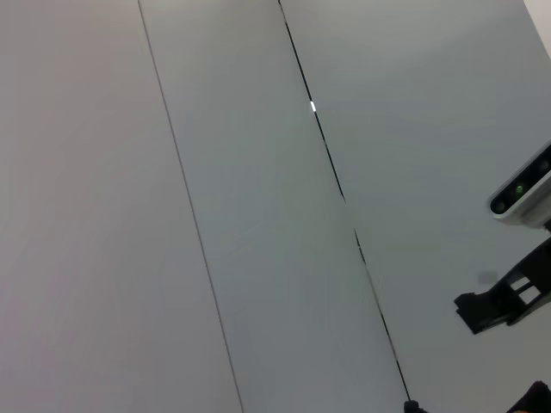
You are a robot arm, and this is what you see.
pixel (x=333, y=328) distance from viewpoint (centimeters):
82
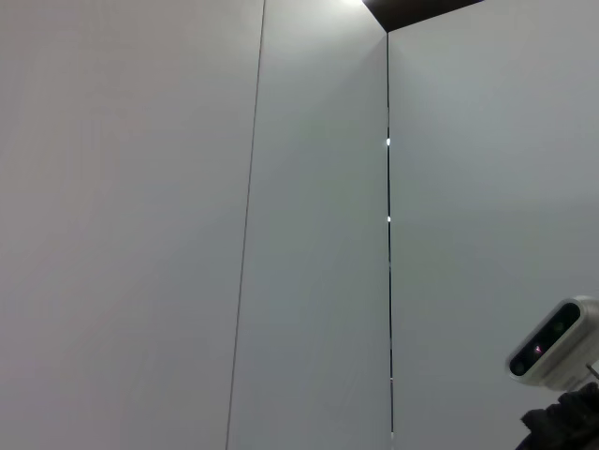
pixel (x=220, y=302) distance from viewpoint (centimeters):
63
